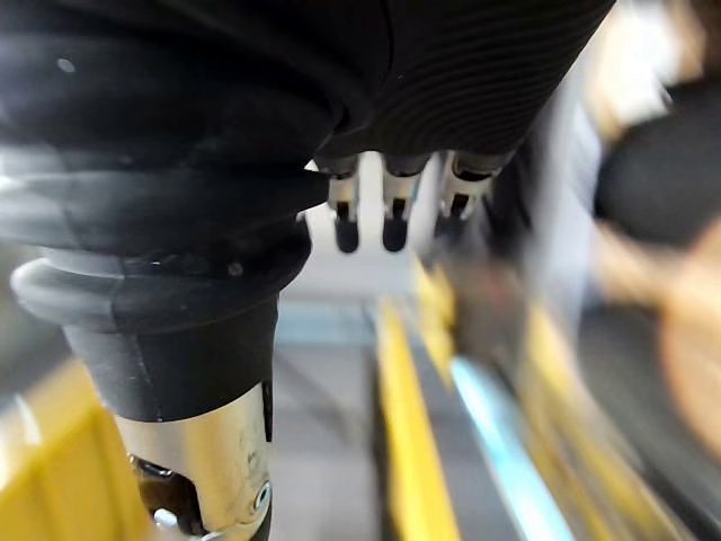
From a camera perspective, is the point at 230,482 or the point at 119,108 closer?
the point at 119,108

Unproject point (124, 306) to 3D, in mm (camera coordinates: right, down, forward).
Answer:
(-36, 3, 54)

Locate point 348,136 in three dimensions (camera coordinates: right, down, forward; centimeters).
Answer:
(-0.1, -3.8, 8.7)

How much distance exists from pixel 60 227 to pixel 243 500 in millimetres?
76

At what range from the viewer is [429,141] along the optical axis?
87 millimetres

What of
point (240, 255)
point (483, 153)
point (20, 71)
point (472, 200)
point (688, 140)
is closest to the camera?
point (20, 71)

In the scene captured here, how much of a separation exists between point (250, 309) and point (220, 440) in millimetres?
33

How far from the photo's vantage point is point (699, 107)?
0.798 feet

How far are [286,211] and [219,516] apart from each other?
0.254ft

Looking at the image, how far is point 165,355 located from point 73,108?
0.04 m

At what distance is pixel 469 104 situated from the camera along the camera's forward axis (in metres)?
0.07

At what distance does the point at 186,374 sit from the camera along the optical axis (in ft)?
0.22

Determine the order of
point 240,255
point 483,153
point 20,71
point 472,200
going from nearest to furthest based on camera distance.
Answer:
point 20,71 → point 240,255 → point 483,153 → point 472,200

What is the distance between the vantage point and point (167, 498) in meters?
0.08

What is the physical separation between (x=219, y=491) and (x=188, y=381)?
33 millimetres

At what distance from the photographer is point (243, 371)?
7.5 centimetres

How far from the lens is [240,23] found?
0.04 m

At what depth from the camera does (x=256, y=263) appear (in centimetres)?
6.3

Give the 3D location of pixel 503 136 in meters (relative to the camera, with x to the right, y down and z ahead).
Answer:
(0.039, -0.038, 0.088)

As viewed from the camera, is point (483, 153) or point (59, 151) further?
point (483, 153)

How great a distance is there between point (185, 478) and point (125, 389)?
0.088 ft

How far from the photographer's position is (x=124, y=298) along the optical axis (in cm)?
5.4

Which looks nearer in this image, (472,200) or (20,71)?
(20,71)
